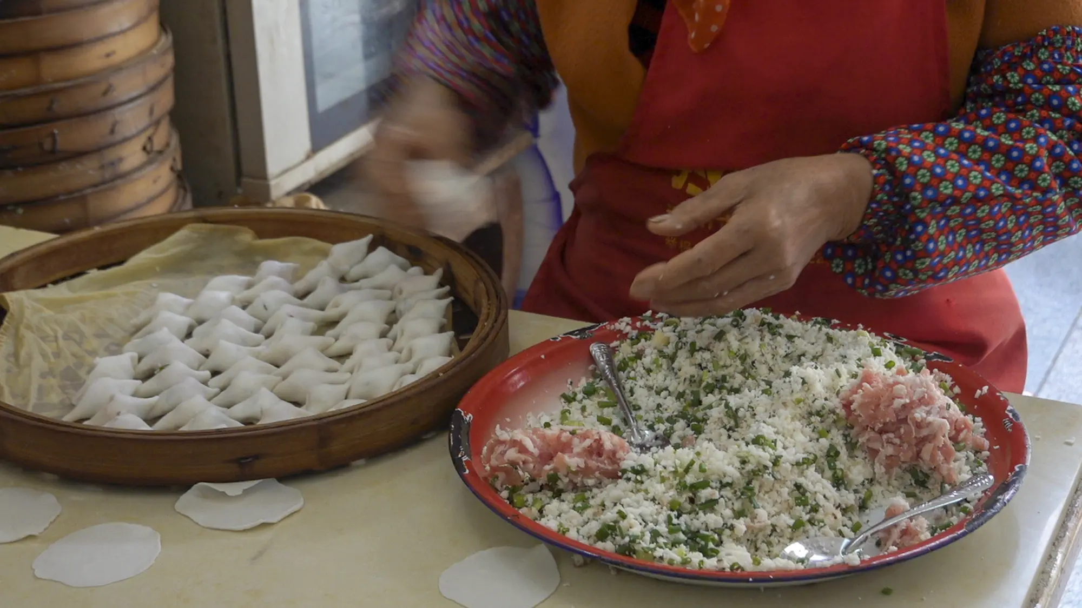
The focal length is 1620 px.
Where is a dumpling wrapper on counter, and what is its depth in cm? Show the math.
Position in the image: (239, 504)
Endpoints: (174, 507), (303, 501)
Size in pixels = √((303 − 174)² + (507 − 501)²) = 129 px
Real size ≈ 8.9 cm
Distance from the camera = focal length × real size ÷ size in pixels = 1620 × 8.9 ÷ 129 = 111.8 cm
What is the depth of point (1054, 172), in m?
1.22
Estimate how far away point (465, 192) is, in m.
1.39
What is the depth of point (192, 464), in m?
1.12
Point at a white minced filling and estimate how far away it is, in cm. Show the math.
Position in the image: (732, 446)
Endpoints: (502, 491), (979, 423)
Size in pixels = √((979 − 502)² + (491 − 423)²) = 482 px
Real size ≈ 32.2 cm
Distance from the camera = focal length × real size ÷ size in pixels = 1620 × 32.2 ÷ 482 = 108.2 cm
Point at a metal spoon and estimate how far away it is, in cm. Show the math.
Position in the image: (855, 544)
Endpoints: (785, 557), (993, 479)
Size in pixels = √((993 − 785)² + (557 − 479)²) = 222 px
Real size ≈ 14.0 cm
Distance from the camera = focal length × real size ÷ size in pixels = 1620 × 14.0 ÷ 222 = 102.2 cm
